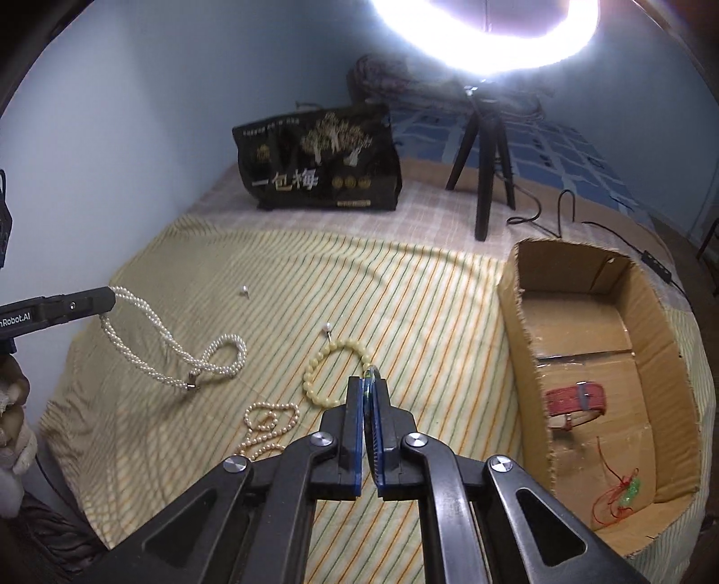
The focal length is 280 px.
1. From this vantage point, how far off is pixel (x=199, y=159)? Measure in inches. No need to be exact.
18in
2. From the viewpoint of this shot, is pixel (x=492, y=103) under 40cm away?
yes
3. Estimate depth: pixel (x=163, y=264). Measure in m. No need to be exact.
0.35m
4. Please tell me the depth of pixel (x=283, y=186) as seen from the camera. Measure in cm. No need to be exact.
37cm
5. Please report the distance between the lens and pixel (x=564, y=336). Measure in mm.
209mm
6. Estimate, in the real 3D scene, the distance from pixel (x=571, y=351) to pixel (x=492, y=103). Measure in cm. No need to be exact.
28cm
